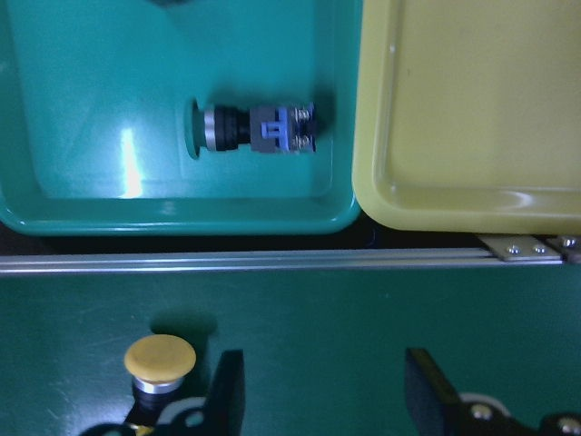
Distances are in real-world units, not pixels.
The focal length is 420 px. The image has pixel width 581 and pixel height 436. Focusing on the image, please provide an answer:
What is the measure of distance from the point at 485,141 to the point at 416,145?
0.149 feet

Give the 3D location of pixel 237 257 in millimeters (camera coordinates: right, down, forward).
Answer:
(-33, 24, 256)

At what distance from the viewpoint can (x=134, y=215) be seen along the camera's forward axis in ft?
0.946

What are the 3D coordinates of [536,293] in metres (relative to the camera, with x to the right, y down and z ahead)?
(0.137, 0.043, 0.237)

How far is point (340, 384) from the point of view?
0.259 meters

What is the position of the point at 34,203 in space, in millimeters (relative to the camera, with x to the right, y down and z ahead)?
(-180, -11, 295)

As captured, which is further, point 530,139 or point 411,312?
point 530,139

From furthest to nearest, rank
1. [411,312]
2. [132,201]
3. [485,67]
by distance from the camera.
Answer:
[132,201]
[485,67]
[411,312]

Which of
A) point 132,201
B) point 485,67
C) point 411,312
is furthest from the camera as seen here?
point 132,201

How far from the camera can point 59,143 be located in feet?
0.954

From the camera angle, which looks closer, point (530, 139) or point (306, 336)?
point (306, 336)

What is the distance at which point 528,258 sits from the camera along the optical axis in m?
0.234

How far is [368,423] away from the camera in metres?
0.265

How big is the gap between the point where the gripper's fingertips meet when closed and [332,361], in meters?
0.099

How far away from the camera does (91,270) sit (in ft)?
0.808

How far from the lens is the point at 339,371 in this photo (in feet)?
0.841

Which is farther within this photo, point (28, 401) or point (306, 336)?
point (28, 401)

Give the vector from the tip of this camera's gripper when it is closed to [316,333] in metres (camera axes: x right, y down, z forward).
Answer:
(0.002, 0.011, 0.090)

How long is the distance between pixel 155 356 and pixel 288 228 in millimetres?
110

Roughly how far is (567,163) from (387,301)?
16.1 centimetres

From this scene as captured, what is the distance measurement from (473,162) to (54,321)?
0.287 meters

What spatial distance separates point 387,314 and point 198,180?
15.5cm

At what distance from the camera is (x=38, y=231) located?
0.937 feet

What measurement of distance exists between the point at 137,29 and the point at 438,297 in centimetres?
24.7

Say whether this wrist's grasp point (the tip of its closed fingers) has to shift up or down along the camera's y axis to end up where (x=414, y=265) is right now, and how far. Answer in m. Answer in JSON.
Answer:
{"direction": "up", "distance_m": 0.031}

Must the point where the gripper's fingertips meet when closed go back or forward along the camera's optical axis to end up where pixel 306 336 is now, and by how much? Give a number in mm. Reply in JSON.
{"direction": "forward", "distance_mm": 91}

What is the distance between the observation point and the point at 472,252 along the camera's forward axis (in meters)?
0.250
